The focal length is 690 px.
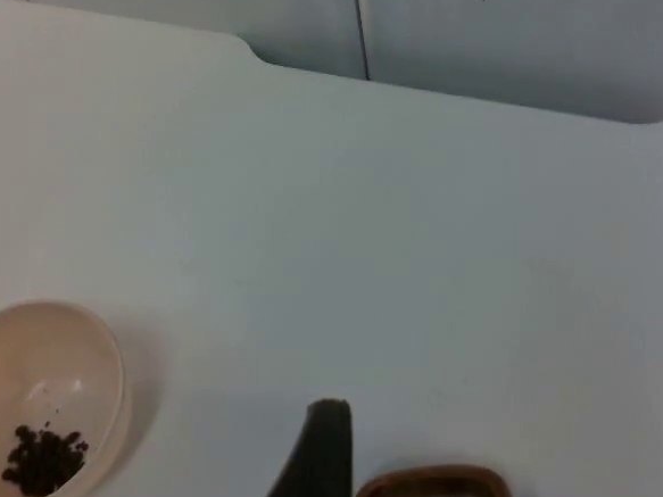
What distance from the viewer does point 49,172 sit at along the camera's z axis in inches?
25.31

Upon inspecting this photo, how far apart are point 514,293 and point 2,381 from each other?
37.8 cm

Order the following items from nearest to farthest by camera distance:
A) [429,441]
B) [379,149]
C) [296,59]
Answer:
[429,441] → [379,149] → [296,59]

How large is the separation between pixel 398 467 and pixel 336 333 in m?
0.11

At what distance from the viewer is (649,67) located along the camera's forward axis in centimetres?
55.5

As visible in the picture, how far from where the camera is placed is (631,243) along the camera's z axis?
0.51 meters

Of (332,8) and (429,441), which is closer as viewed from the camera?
(429,441)

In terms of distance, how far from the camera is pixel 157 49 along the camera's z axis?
710 mm

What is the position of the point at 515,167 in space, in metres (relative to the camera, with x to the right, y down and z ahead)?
(0.148, -0.065, 0.565)

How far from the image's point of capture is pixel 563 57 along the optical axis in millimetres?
577

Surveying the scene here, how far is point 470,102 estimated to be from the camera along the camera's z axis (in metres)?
0.61

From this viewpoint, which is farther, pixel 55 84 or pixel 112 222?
pixel 55 84

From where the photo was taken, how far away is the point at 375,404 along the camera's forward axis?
478 millimetres

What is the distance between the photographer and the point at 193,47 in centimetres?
70.3

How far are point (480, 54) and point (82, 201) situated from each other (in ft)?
1.22

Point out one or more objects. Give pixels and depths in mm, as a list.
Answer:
- bowl [35, 404]: 515 mm
- cup [433, 491]: 431 mm

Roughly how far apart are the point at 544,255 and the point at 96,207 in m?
0.38

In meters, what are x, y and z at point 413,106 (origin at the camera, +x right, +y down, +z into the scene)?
(0.072, -0.126, 0.616)
